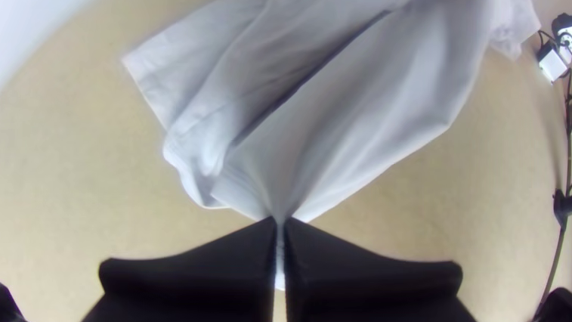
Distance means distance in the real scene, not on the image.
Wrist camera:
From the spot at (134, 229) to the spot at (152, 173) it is 47 millimeters.
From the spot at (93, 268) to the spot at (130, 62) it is 206 millimeters.
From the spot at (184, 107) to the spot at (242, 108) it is 57 millimeters.
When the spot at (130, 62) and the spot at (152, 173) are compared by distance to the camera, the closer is the spot at (152, 173).
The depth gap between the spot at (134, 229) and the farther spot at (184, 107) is 37 millimeters.
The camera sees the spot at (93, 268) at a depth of 157 millimeters.
